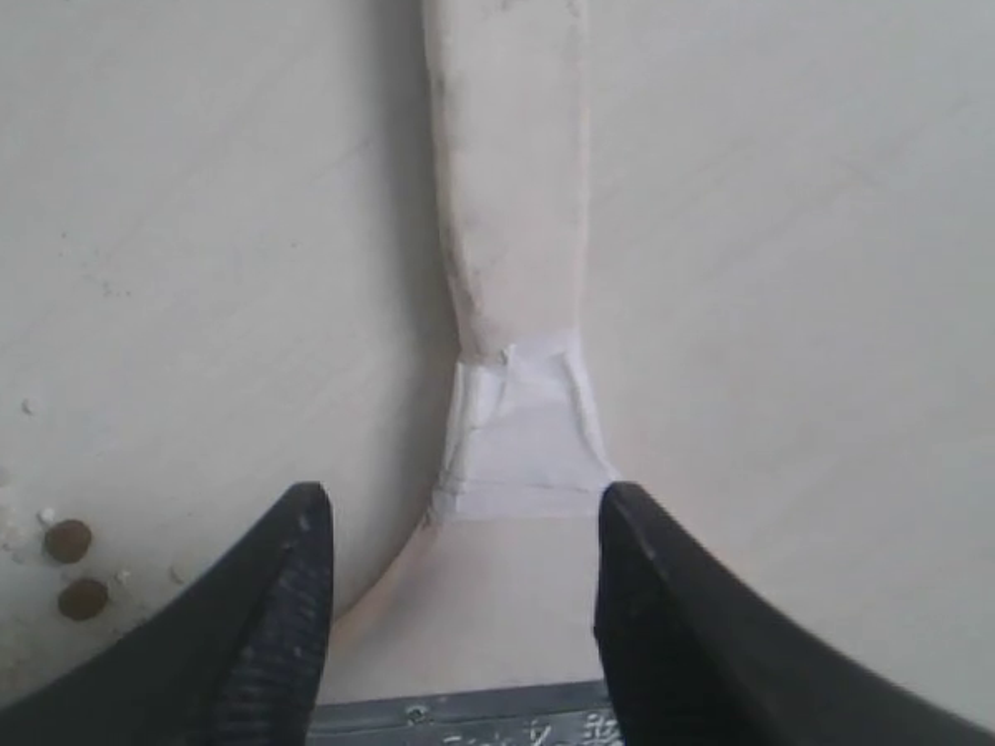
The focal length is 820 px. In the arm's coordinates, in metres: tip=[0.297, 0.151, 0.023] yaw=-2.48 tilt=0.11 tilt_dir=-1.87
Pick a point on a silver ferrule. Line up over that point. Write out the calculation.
Silver ferrule: pixel (528, 431)
Spot straight below the gripper: (455, 463)
Offset right in the image: about 0.013 m
Offset up in the image: about 0.005 m
Image right, in the arm's axes = (cos(yaw), sin(yaw)) = (cos(-2.48), sin(-2.48)) = (-0.789, -0.614)
Image up, in the arm's axes = (-sin(yaw), cos(yaw)) = (0.614, -0.789)
Move = offset right * image right + offset up * image up = 0.013 * (-0.789, -0.614) + 0.005 * (0.614, -0.789) = (-0.007, -0.012) m
Goal = tip + move = (0.297, 0.151) + (-0.007, -0.012) = (0.290, 0.139) m
Length of the move = sqrt((-0.007)^2 + (-0.012)^2) = 0.014 m
Lined up before moving (within 0.02 m)? 0.014 < 0.02, so yes
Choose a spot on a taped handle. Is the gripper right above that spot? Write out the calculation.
Taped handle: pixel (506, 199)
Spot straight below the gripper: (455, 463)
Offset right in the image: about 0.008 m
Offset up in the image: about 0.046 m
Image right, in the arm's axes = (cos(yaw), sin(yaw)) = (cos(-2.48), sin(-2.48)) = (-0.789, -0.614)
Image up, in the arm's axes = (-sin(yaw), cos(yaw)) = (0.614, -0.789)
Move = offset right * image right + offset up * image up = 0.008 * (-0.789, -0.614) + 0.046 * (0.614, -0.789) = (0.022, -0.041) m
Goal = tip + move = (0.297, 0.151) + (0.022, -0.041) = (0.319, 0.110) m
Length of the move = sqrt(0.022^2 + (-0.041)^2) = 0.047 m
Lined up (within 0.02 m)? 0.047 >= 0.02, so no
